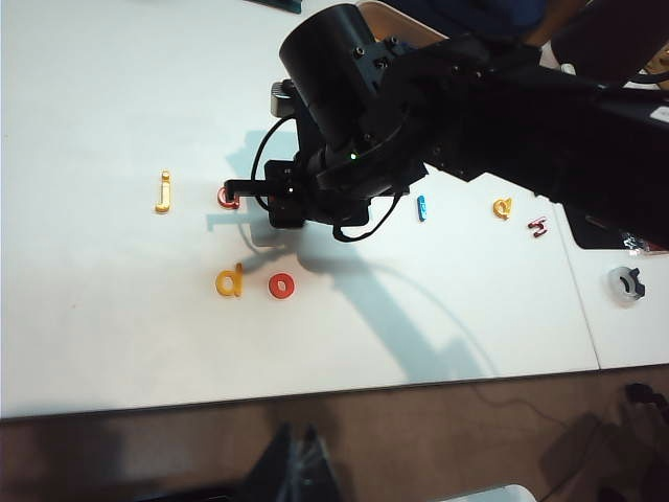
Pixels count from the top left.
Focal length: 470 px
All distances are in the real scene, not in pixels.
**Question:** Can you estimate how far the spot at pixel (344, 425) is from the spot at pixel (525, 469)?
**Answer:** 56.0 cm

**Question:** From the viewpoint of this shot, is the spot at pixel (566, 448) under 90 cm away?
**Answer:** No.

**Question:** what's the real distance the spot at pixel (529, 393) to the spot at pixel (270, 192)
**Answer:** That's roughly 129.5 cm.

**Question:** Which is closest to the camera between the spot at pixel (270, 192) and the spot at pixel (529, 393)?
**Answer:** The spot at pixel (270, 192), it seems.

